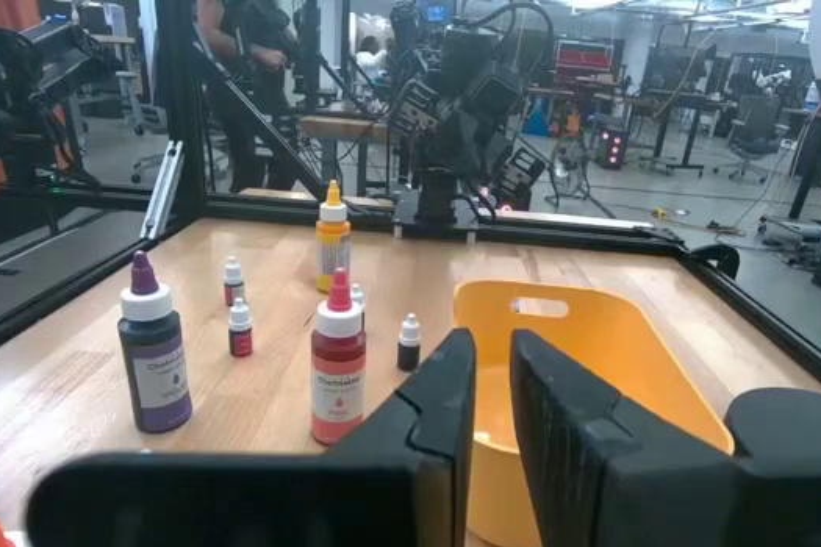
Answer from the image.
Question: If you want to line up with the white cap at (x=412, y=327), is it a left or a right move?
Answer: Pretty sure it's left.

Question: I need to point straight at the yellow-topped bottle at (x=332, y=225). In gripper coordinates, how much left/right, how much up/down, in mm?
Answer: You'd move 121 mm to the left and 77 mm down.

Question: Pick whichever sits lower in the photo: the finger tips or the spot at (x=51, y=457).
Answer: In the photo, the spot at (x=51, y=457) appears lower than the finger tips.

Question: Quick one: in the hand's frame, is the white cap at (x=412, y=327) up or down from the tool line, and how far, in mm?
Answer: For the arm to point straight at the white cap at (x=412, y=327), its up/down shift in the gripper's frame is 129 mm down.

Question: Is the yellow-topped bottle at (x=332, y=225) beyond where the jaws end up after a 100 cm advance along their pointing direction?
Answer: nope

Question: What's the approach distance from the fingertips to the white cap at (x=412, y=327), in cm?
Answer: That'd be 28 cm.

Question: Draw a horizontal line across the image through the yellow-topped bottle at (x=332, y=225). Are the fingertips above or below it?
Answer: In the image, the fingertips are below the yellow-topped bottle at (x=332, y=225).

